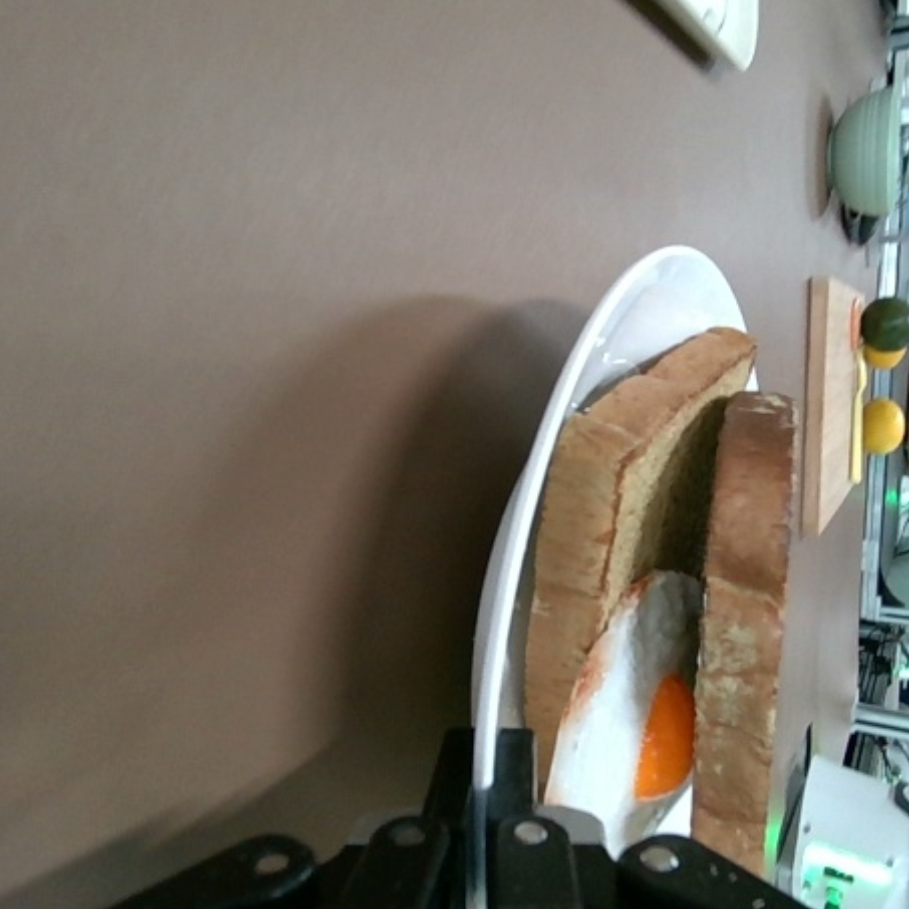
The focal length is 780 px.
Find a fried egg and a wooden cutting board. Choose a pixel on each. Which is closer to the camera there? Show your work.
Fried egg: at (625, 737), depth: about 19.0 cm
Wooden cutting board: at (835, 301), depth: about 72.9 cm
Compare the depths: 19.0 < 72.9
Answer: fried egg
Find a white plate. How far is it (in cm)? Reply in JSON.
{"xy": [675, 295], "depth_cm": 21.3}
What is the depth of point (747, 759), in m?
0.183
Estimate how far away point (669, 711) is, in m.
0.200
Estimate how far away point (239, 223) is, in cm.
13.4
